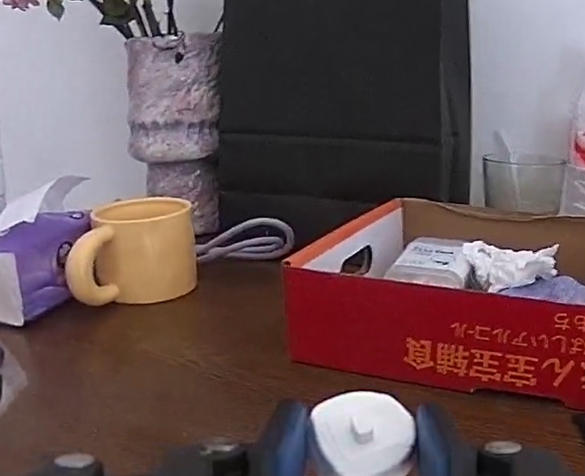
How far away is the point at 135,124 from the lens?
0.784 meters

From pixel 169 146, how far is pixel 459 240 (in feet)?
1.162

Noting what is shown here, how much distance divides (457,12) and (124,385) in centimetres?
46.9

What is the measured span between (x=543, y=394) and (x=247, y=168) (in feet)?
1.437

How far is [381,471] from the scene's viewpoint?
0.118 meters

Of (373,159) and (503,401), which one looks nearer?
(503,401)

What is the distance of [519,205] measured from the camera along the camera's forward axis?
0.647 meters

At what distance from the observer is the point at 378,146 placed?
0.652m

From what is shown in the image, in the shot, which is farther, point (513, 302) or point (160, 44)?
point (160, 44)

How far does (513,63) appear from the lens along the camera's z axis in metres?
0.676

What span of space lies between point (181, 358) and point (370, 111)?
31.0cm

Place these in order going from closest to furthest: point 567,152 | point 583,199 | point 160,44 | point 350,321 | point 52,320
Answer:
point 350,321, point 52,320, point 583,199, point 567,152, point 160,44

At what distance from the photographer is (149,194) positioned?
821mm

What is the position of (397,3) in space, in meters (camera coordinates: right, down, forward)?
(0.097, -0.224, 0.610)

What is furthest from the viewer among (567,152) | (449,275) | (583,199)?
(567,152)

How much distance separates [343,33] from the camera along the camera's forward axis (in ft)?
2.122

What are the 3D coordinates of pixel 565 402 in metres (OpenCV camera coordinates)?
(0.166, 0.100, 0.380)

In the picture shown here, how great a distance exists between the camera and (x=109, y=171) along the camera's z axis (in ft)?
3.262

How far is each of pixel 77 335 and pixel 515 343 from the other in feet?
1.126

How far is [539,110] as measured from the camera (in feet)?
2.217

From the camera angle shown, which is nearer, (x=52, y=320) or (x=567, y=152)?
(x=52, y=320)

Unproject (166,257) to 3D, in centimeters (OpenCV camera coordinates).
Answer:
(-11.3, 1.7, 59.4)

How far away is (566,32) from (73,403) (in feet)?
1.906
